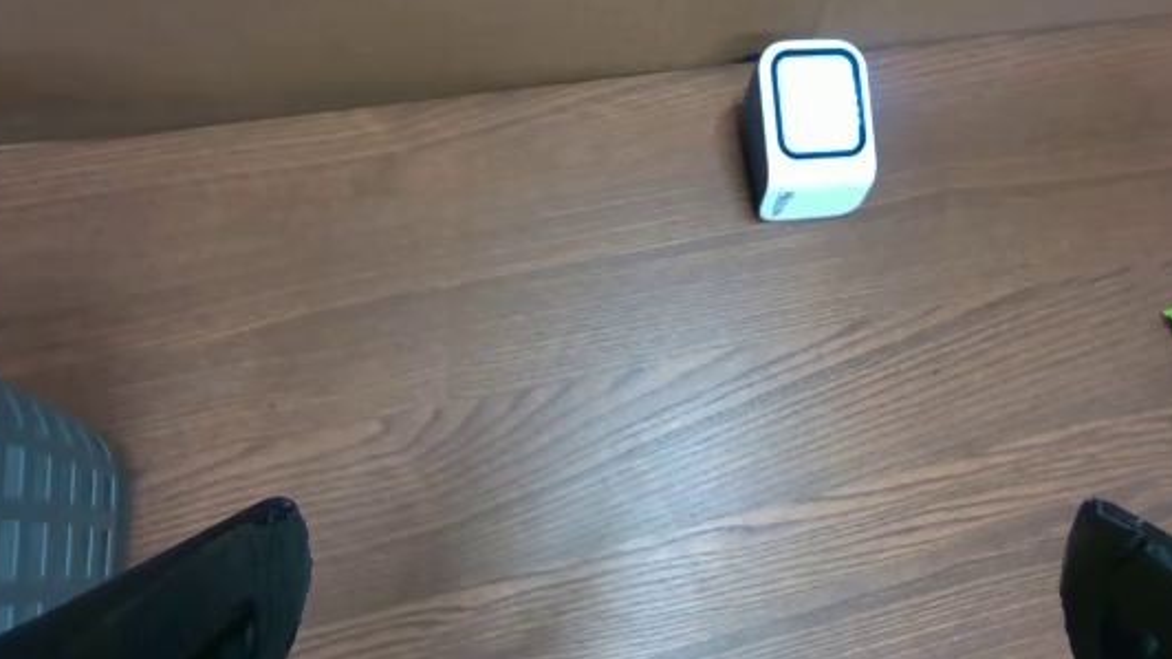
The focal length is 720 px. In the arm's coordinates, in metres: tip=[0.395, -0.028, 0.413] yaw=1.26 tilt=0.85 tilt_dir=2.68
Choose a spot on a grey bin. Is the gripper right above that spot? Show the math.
Grey bin: pixel (47, 492)
Spot straight below the gripper: (570, 566)
Offset right in the image ≈ -0.268 m
Offset up in the image ≈ 0.031 m
Image right, in the arm's axes = (cos(yaw), sin(yaw)) = (cos(1.26), sin(1.26)) = (0.306, 0.952)
Image up, in the arm's axes = (-sin(yaw), cos(yaw)) = (-0.952, 0.306)
Move = offset right × image right + offset up × image up = -0.268 × (0.306, 0.952) + 0.031 × (-0.952, 0.306) = (-0.112, -0.246) m
New position = tip + move = (0.395, -0.028) + (-0.112, -0.246) = (0.283, -0.274) m
Distance to move = √((-0.112)² + (-0.246)²) = 0.270 m
Lined up (within 0.02 m)? 0.270 ≥ 0.02, so no
